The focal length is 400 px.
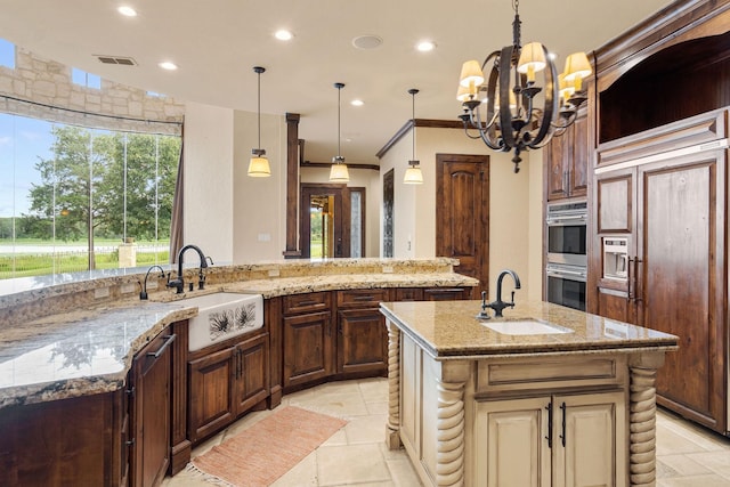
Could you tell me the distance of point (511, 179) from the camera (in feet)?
18.3

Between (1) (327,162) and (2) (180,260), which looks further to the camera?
(1) (327,162)

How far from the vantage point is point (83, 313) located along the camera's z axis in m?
2.05

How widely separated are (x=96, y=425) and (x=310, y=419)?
187 centimetres

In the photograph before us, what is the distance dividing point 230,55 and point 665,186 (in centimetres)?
352

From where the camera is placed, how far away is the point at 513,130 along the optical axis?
6.94 ft

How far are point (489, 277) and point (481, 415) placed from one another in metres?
4.13

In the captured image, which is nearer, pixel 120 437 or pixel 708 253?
pixel 120 437

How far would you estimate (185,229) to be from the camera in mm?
5637

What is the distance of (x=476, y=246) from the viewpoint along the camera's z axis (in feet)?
18.1

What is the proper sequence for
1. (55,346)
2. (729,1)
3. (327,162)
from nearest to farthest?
1. (55,346)
2. (729,1)
3. (327,162)

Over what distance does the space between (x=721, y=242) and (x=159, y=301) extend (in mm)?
3475

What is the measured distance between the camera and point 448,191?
546 centimetres

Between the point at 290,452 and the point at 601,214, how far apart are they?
3.06 m

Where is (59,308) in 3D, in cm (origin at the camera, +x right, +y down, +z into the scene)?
(-155, 33, 203)

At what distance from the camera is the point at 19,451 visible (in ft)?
3.61

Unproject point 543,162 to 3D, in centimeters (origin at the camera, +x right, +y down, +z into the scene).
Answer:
(197, -89, 442)

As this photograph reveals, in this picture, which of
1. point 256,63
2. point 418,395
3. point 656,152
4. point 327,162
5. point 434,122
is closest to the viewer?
point 418,395

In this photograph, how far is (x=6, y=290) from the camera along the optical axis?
1.79 metres

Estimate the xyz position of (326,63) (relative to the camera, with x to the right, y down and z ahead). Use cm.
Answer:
(-34, -161, 357)

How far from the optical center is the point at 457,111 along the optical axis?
4.98 meters

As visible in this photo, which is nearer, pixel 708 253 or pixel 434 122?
pixel 708 253

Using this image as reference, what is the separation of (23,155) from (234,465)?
18.2 ft
